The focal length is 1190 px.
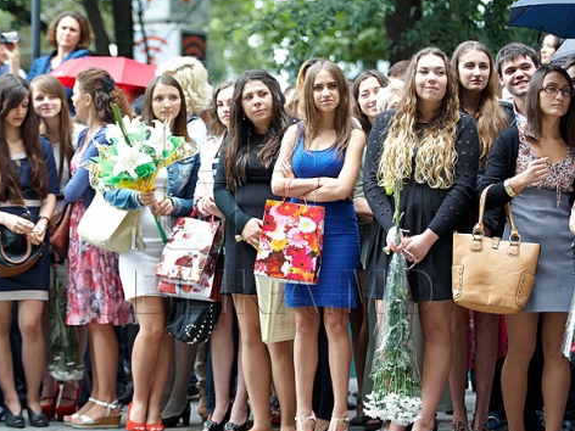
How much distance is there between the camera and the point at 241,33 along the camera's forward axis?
47.5ft

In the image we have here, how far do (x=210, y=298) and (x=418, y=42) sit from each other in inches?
202

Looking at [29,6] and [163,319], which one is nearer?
[163,319]

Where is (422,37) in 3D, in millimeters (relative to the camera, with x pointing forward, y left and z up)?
(11280, -1273, 1690)

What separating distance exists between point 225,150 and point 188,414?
1974 mm

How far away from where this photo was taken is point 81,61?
9380 millimetres

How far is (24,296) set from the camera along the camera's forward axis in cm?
773

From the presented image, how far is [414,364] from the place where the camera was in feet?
20.9

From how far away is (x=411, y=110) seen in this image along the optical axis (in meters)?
6.52

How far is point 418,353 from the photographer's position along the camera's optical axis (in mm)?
6895

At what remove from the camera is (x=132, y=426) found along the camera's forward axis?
7409 mm

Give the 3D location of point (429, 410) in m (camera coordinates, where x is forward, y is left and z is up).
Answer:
(6.44, -0.76, -1.05)

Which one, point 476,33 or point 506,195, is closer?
point 506,195

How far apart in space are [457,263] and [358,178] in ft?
4.47

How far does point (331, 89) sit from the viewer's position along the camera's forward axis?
6699 millimetres

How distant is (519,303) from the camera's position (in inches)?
243

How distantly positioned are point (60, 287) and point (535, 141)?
135 inches

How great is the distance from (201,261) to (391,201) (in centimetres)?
130

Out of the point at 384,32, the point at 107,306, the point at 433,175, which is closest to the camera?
the point at 433,175

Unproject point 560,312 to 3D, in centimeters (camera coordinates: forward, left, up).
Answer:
(637, -145, -51)

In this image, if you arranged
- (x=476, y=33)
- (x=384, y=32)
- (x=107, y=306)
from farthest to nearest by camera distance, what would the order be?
(x=384, y=32) → (x=476, y=33) → (x=107, y=306)

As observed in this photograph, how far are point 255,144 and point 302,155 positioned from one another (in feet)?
1.47

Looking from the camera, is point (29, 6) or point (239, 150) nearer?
point (239, 150)
